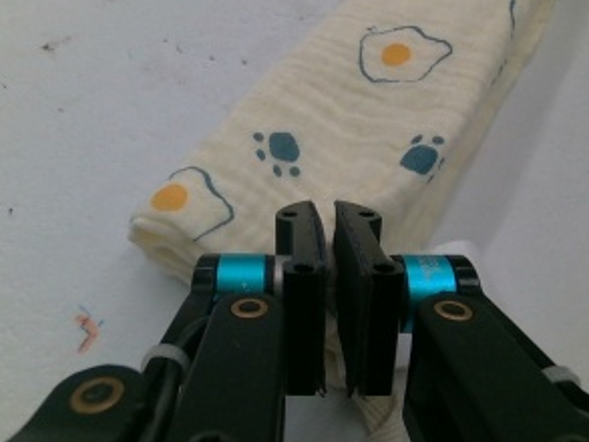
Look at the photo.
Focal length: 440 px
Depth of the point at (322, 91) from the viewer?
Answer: 146 mm
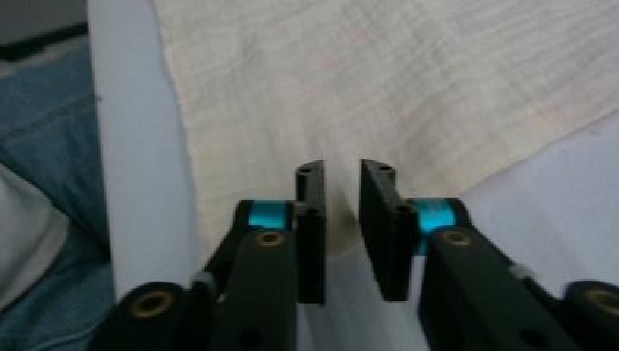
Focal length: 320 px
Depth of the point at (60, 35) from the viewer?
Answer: 1155 mm
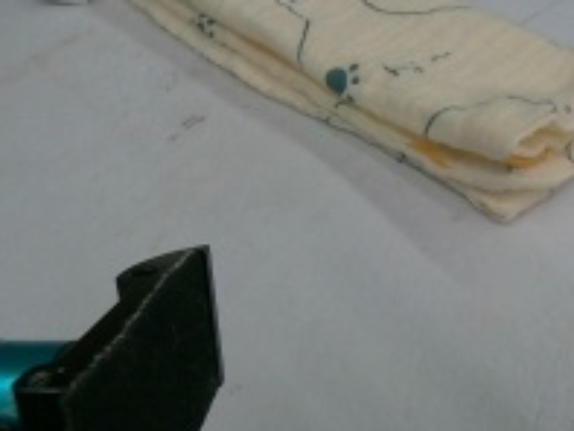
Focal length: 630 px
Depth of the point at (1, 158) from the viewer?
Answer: 254 mm
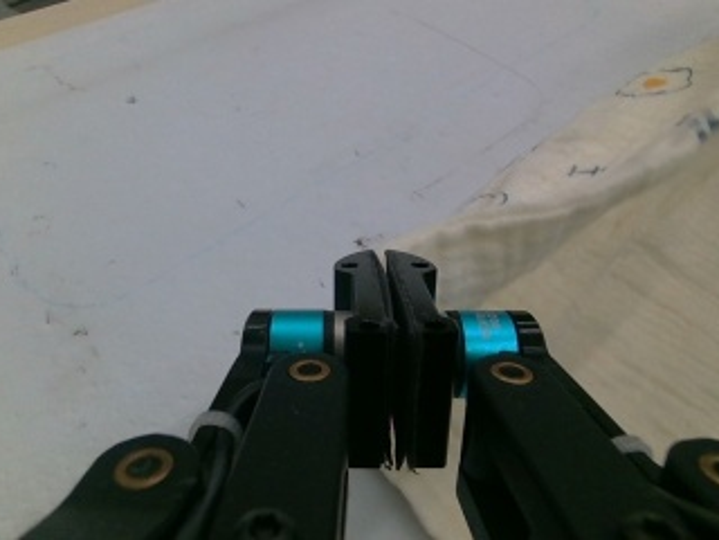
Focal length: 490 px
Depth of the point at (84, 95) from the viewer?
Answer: 259 mm
